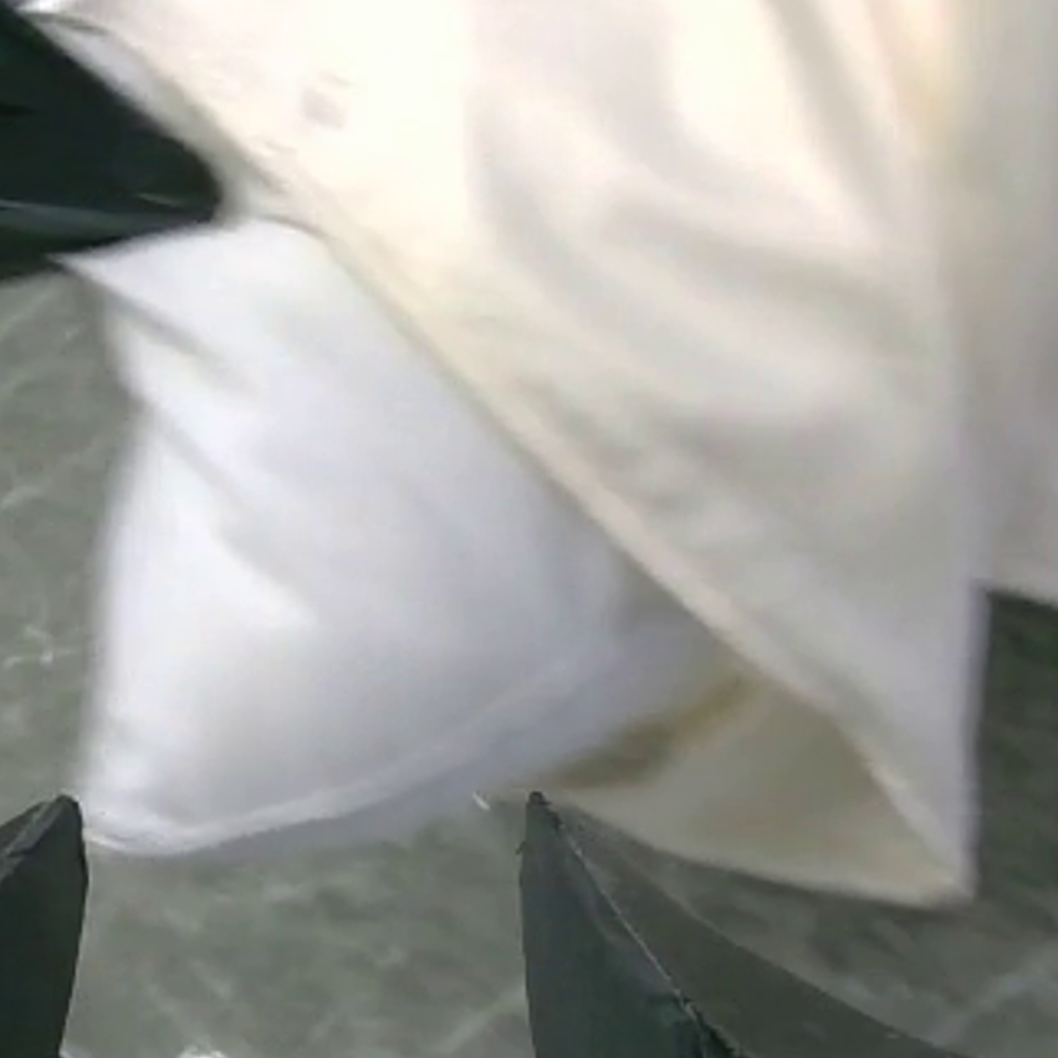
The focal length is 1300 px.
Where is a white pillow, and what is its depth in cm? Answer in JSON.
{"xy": [363, 625], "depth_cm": 21.7}
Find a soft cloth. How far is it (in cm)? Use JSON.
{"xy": [895, 248], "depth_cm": 19.8}
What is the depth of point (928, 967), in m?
0.38
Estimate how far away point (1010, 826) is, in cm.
38.6
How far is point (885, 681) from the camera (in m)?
0.23
